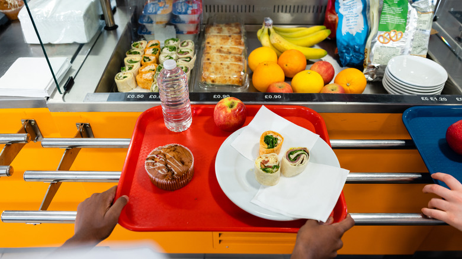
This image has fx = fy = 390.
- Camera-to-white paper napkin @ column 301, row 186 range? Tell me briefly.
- Estimated at 695 mm.
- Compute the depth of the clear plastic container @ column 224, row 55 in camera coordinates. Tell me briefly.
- About 1056 mm.
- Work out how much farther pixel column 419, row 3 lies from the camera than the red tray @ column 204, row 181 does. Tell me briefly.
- Something like 275 mm.
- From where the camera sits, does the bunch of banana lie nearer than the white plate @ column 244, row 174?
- no
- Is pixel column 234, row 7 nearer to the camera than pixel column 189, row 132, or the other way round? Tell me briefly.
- Pretty sure it's pixel column 189, row 132.
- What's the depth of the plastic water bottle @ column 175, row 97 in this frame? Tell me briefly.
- Looks like 821 mm.
